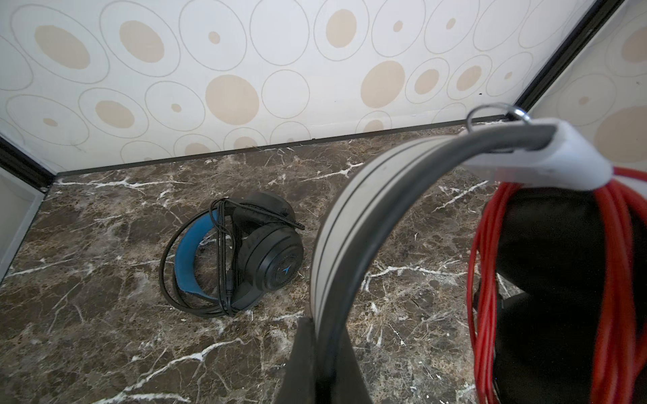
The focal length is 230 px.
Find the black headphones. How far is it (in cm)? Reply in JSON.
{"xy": [268, 254], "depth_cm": 30.3}
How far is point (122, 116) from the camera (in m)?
0.447
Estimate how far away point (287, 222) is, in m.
0.346
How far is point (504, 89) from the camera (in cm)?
59.5
